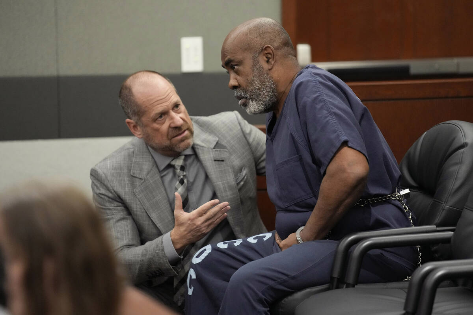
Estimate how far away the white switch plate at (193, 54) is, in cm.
489.4
